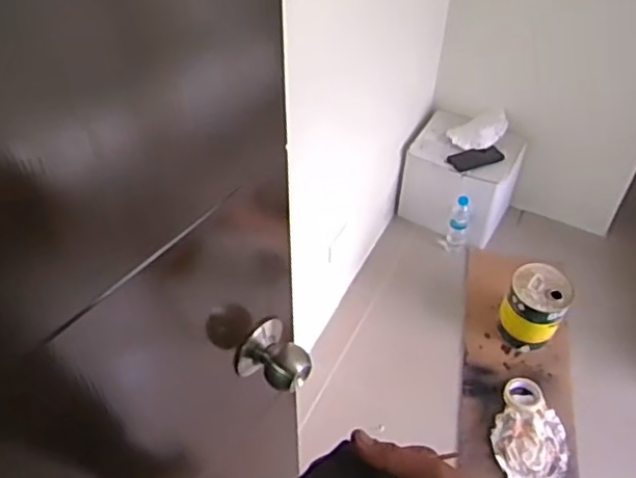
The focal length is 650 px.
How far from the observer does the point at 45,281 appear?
57.75 inches

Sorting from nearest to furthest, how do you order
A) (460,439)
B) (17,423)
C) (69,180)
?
(17,423)
(69,180)
(460,439)

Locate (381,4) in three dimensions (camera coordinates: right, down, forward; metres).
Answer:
(0.174, -0.637, 1.779)

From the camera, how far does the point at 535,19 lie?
172.8cm

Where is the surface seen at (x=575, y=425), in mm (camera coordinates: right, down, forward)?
(660, 479, 1680)

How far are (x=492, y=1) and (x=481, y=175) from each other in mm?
471

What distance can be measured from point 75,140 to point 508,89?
121.4 centimetres

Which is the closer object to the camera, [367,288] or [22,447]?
[22,447]

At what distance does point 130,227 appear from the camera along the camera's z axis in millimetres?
1523

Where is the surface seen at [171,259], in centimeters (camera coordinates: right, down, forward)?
(-31.5, 4.4, 141.4)

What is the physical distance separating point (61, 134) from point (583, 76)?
131.7cm

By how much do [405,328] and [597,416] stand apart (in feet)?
1.799

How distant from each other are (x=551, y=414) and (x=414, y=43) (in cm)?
107.6

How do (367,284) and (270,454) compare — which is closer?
(270,454)

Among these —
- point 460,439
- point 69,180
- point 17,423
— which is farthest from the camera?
point 460,439

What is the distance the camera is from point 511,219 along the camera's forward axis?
2.104 meters

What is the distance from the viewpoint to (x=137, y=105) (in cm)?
143.0

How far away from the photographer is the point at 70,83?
1.419 m

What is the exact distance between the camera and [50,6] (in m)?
1.335

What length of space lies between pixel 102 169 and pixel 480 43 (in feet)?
3.628

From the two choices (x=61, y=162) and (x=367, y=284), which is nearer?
(x=61, y=162)

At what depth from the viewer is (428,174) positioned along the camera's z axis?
6.398 feet

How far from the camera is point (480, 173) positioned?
188.5cm
